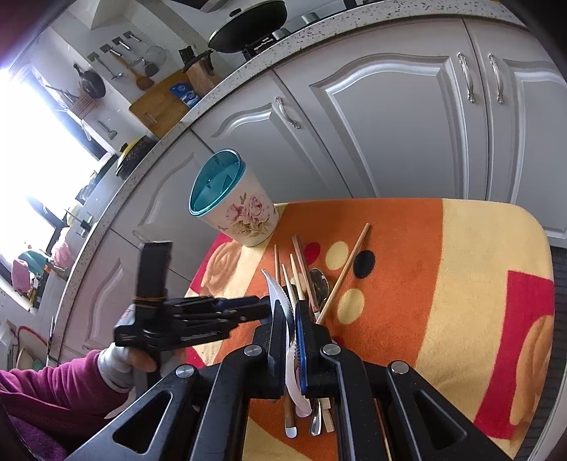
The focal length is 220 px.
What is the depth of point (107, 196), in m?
0.88
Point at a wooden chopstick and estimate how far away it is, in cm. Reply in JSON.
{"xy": [298, 245], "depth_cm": 28.9}
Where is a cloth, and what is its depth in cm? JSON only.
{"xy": [449, 287], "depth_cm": 17.1}
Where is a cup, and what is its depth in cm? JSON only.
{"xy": [229, 199], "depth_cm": 29.8}
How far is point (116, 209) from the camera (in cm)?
52.6
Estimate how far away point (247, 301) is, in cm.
26.3
